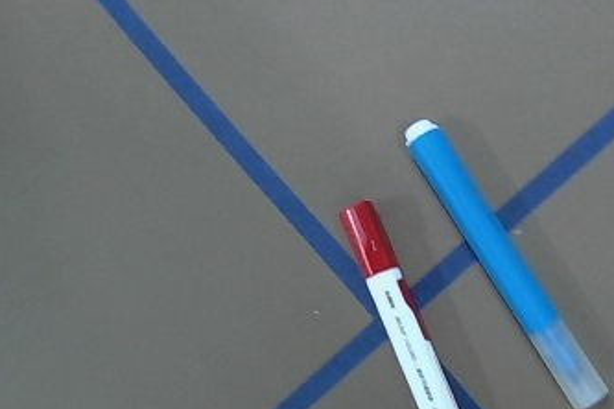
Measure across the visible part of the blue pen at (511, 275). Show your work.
True size ≈ 13.1 cm
Endpoints: (415, 124), (594, 404)
Size in pixels = √((594 - 415)² + (404 - 124)²) = 332 px
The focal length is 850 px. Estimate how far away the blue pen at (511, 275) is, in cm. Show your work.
Depth = focal length · true size / size in pixels = 850 · 13.1 / 332 = 33.5 cm
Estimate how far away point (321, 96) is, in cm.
36.5
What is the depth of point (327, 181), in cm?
36.5
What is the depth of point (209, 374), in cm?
37.7
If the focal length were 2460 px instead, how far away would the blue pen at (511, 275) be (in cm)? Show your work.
Depth = focal length · true size / size in pixels = 2460 · 13.1 / 332 = 97.1 cm
